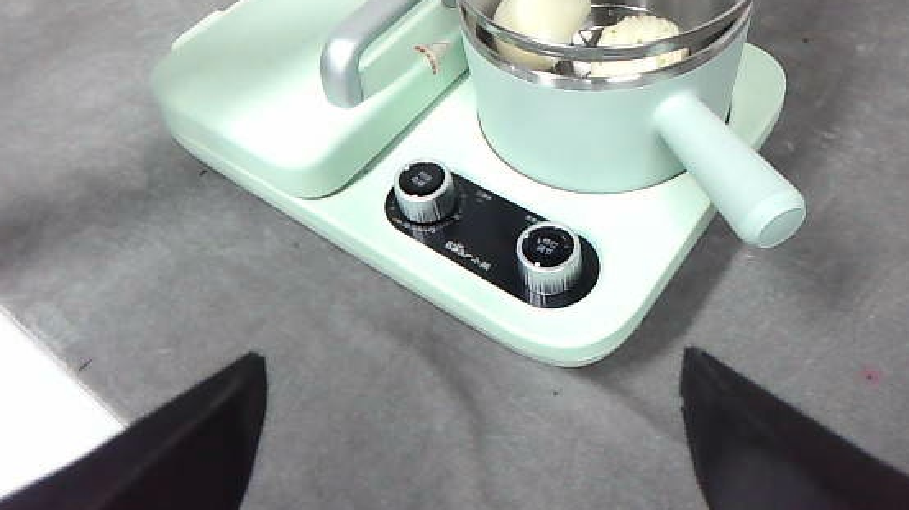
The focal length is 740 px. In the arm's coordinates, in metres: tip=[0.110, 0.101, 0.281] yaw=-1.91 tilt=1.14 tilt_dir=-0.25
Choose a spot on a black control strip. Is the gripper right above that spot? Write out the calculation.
Black control strip: pixel (476, 236)
Spot straight below the gripper: below the picture
Gap right in the picture ≈ -0.034 m
Gap up in the picture ≈ 0.200 m
Picture right, in the arm's axes = (cos(yaw), sin(yaw)) = (cos(-1.91), sin(-1.91)) = (-0.333, -0.943)
Picture up, in the arm's axes = (-sin(yaw), cos(yaw)) = (0.943, -0.333)
Move = gap right · picture right + gap up · picture up = -0.034 · (-0.333, -0.943) + 0.200 · (0.943, -0.333) = (0.200, -0.035) m
Goal = tip + move = (0.110, 0.101) + (0.200, -0.035) = (0.310, 0.066) m
Length of the move = √(0.200² + (-0.035)²) = 0.203 m
Lined up (within 0.02 m)? 0.203 ≥ 0.02, so no
